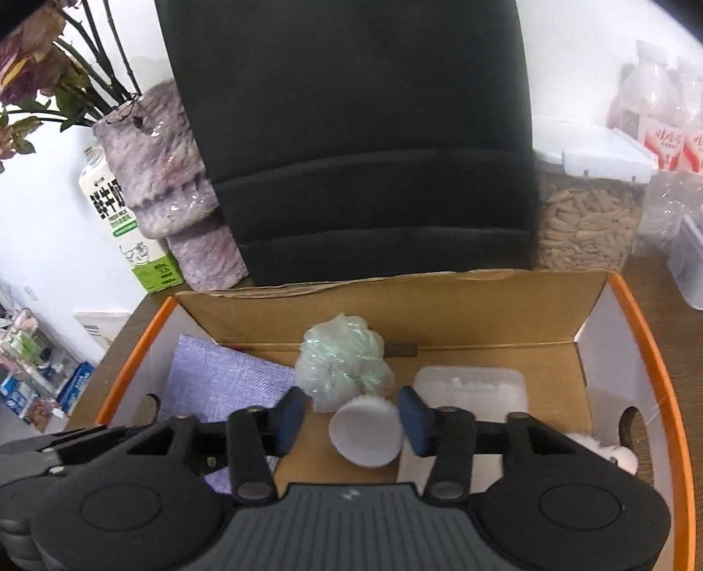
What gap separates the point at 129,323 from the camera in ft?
1.234

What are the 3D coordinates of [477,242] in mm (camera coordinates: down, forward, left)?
(-57, 232, -95)

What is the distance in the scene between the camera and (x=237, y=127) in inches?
8.23

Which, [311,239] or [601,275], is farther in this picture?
[311,239]

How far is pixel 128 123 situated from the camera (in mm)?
201

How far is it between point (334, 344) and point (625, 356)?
0.572 ft

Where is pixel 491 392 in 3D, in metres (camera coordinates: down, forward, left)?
(0.039, 0.156, -0.072)

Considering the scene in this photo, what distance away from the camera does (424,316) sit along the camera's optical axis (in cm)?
21.1

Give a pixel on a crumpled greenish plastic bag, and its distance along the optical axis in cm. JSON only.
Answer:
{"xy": [343, 364], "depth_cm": 19.0}

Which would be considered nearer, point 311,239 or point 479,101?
point 479,101

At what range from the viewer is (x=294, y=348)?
25.9cm

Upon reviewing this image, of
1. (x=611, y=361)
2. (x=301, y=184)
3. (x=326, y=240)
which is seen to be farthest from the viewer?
(x=326, y=240)

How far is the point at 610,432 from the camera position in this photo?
13.9 centimetres

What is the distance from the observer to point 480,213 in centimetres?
21.5

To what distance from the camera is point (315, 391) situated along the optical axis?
19.9 cm

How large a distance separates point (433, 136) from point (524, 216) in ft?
0.284

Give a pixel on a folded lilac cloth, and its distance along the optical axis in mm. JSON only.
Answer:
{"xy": [219, 382], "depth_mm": 214}

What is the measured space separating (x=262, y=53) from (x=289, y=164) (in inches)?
3.58

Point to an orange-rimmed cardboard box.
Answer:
(646,333)

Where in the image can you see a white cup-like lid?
(367, 432)

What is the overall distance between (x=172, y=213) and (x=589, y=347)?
367 millimetres

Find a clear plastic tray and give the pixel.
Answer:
(470, 390)
